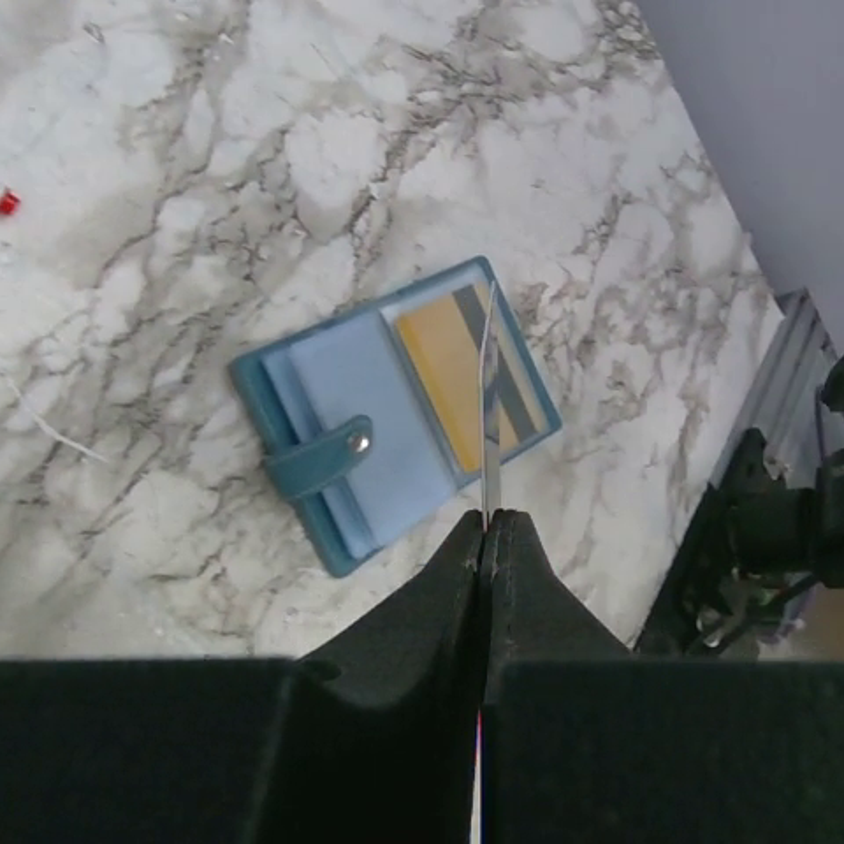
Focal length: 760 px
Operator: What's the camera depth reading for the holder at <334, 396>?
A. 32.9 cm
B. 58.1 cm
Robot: A.
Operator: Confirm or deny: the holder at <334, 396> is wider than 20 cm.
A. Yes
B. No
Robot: B.
